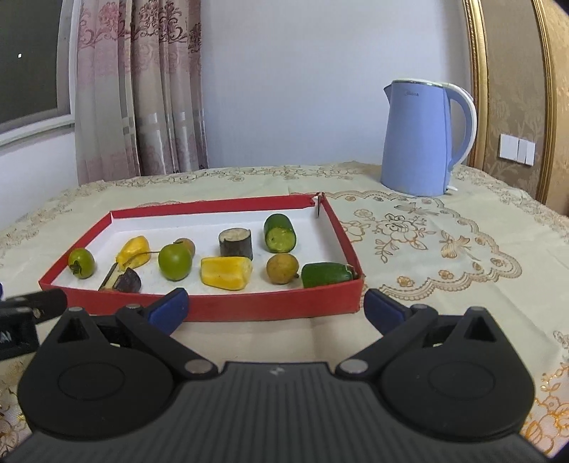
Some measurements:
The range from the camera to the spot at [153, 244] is 0.32 metres.
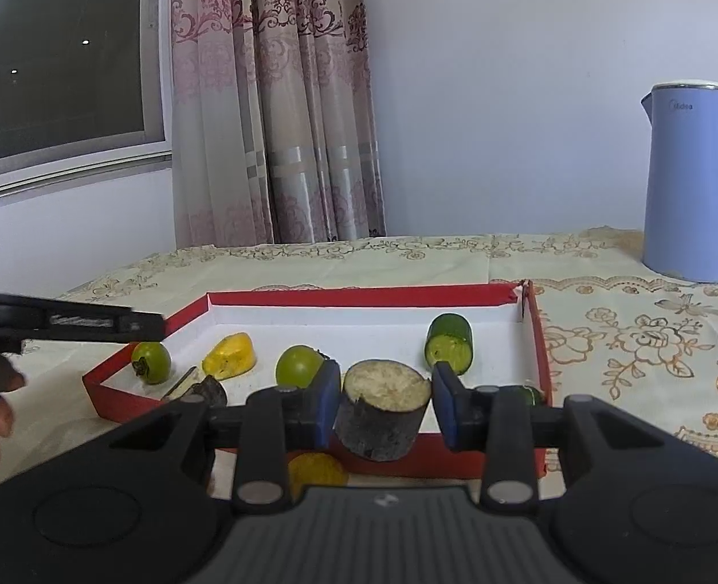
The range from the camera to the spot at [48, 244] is 0.85 metres.
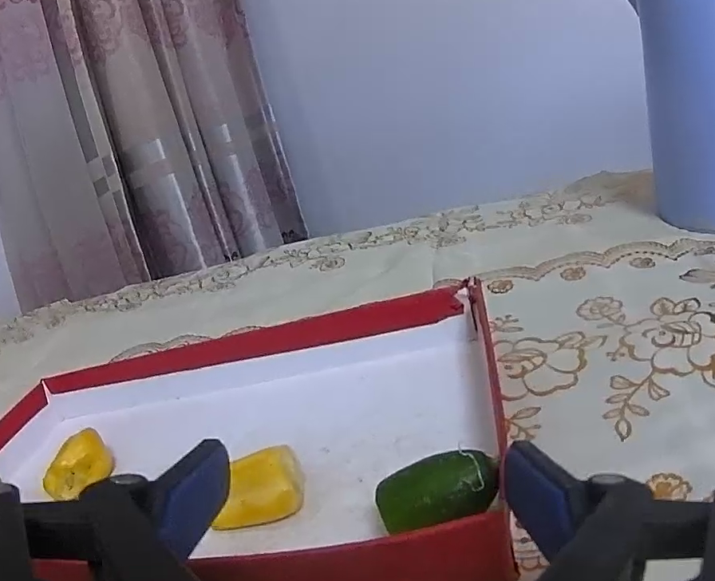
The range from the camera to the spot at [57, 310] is 0.74 metres.
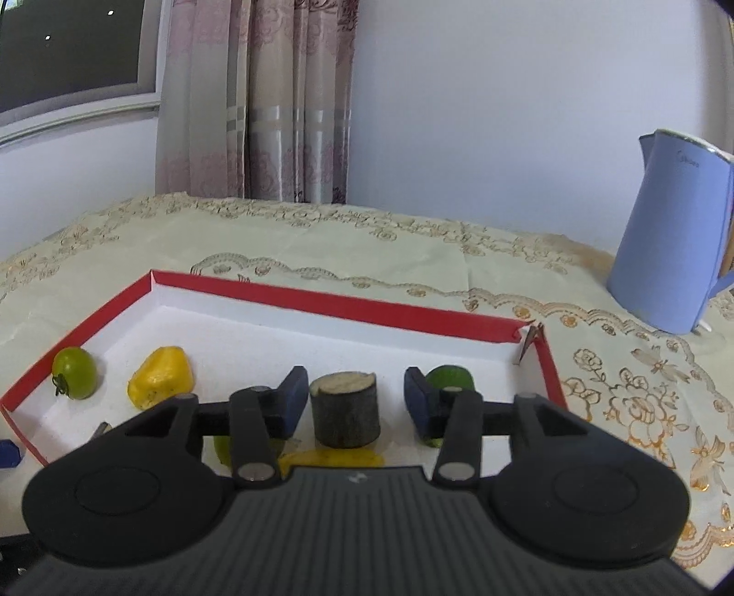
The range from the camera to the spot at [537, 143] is 0.83 metres.
